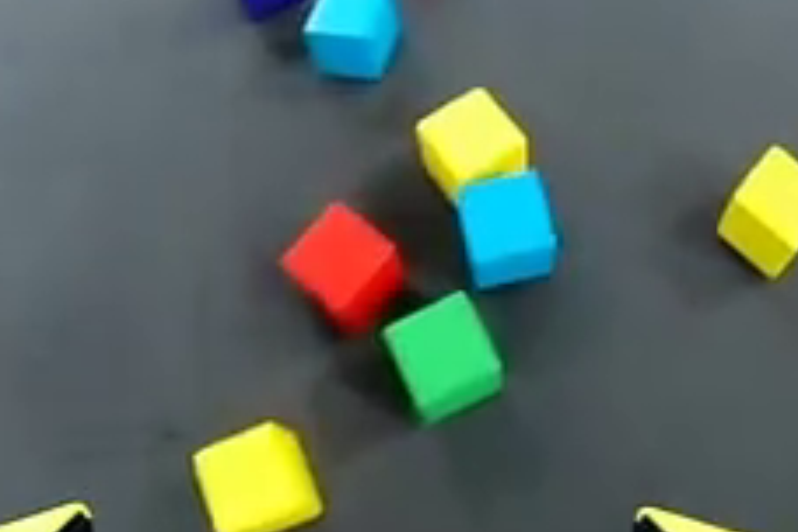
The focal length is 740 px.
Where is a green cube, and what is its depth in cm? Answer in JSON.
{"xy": [446, 355], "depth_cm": 24.1}
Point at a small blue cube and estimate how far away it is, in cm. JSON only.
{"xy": [509, 225], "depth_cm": 25.4}
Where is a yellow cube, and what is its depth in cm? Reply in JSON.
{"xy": [782, 201], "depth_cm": 23.3}
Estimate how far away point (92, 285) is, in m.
0.316
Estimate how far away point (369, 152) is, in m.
0.313
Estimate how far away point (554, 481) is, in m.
0.245
